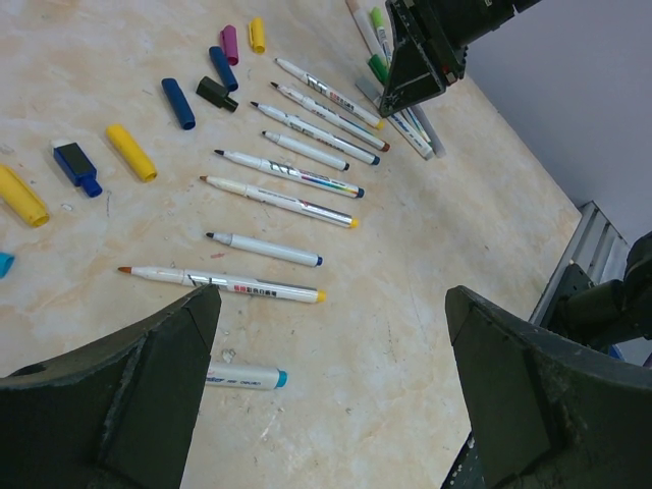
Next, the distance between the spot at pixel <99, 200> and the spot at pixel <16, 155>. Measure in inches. 2.0
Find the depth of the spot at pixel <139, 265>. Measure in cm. 24.0
